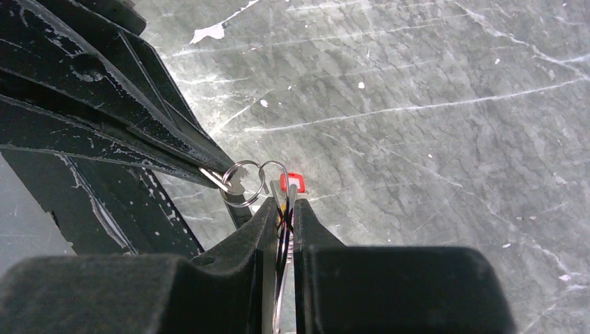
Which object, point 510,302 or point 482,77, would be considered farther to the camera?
point 510,302

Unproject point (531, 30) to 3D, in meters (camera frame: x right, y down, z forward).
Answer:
(0.217, -0.127, 0.279)

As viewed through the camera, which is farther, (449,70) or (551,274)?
(551,274)

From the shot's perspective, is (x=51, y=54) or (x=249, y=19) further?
(x=249, y=19)

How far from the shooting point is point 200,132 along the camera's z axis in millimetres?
153

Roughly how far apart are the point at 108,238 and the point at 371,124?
0.293 m

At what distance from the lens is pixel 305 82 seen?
0.289 meters

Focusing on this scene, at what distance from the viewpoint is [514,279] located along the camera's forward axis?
0.320 m

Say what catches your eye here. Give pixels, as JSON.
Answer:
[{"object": "red tag", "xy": [293, 180]}]

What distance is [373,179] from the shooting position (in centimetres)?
30.4

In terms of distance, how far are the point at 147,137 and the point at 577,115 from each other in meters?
0.375

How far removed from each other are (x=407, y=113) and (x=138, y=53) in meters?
0.235

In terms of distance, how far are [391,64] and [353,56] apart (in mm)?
37

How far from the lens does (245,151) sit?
30.0 cm

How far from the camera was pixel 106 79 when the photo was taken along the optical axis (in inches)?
3.85

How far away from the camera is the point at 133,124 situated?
0.111 meters

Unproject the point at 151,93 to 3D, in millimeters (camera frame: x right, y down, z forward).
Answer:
(-65, -31, 130)

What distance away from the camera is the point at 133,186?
0.306 m
